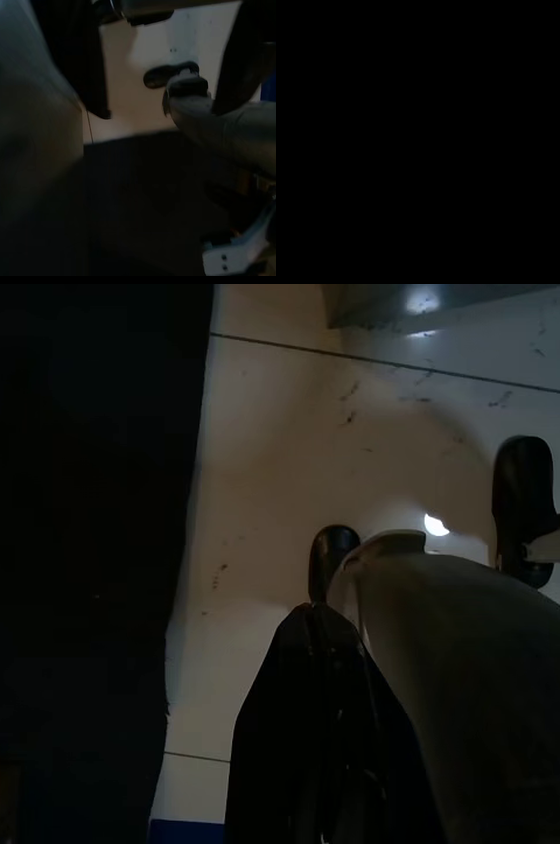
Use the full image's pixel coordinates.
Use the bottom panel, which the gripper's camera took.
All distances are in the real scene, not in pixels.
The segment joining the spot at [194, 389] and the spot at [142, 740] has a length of 44.7 cm.
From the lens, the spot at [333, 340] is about 53.7 cm away.
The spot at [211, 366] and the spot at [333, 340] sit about 14.4 cm from each other.
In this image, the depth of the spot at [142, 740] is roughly 60.6 cm.
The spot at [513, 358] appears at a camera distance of 54.3 cm.
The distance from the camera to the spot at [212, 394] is 53.5 cm.
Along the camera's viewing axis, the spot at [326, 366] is 54.4 cm out.
